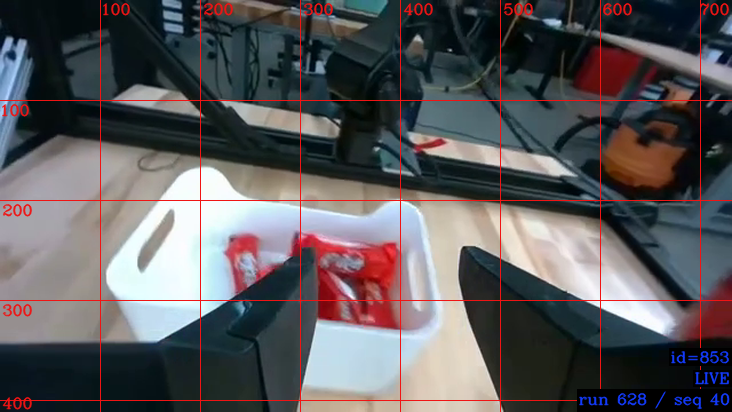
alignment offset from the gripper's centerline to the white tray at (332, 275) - Left 4 cm and down 10 cm.
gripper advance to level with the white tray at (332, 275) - 16 cm.
